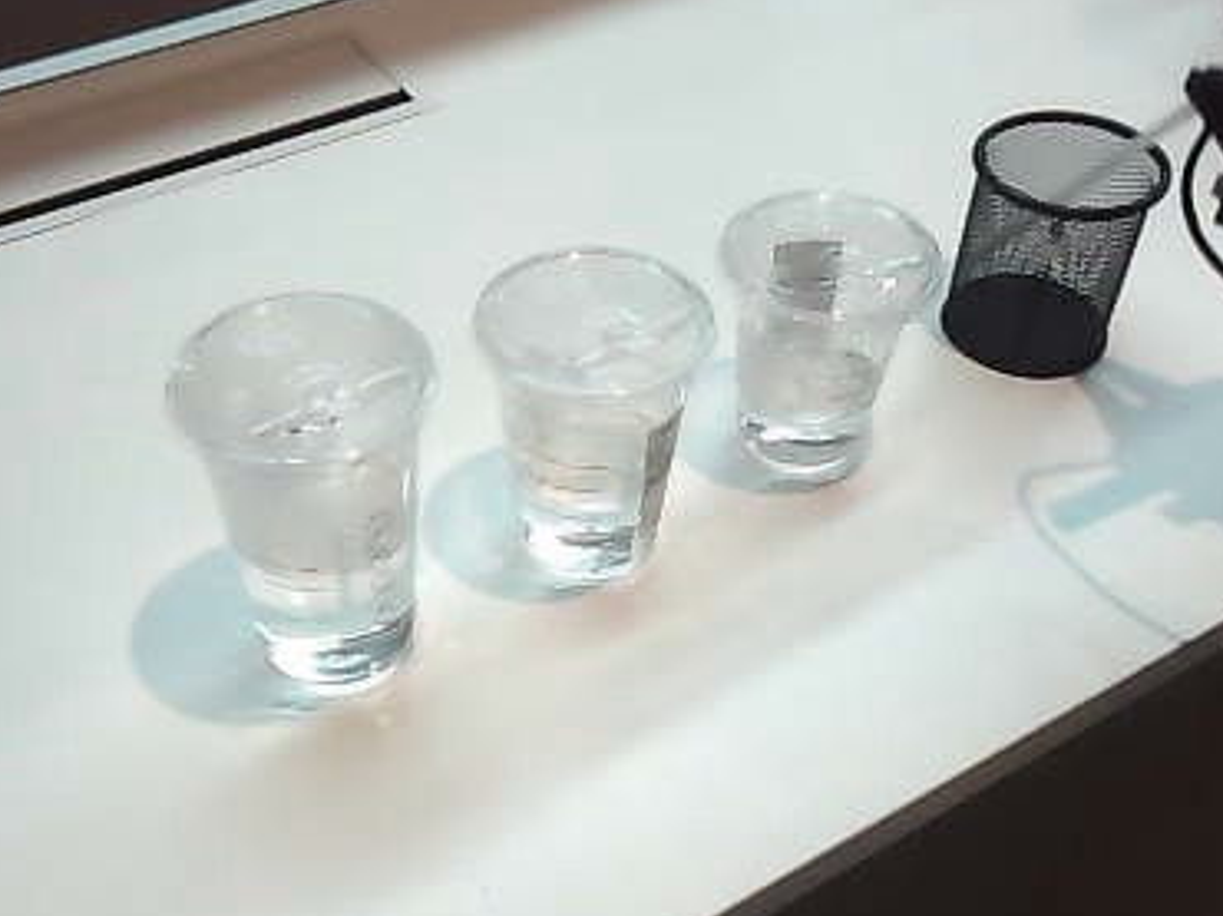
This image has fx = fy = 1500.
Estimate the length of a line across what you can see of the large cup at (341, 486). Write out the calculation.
Real size: about 15.7 cm
Endpoints: (267, 298), (406, 648)
Size in the image = sqrt((406 - 267)^2 + (648 - 298)^2) = 377 px
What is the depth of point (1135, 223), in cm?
70.3
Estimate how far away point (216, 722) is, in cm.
61.6
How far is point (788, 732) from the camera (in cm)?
61.3
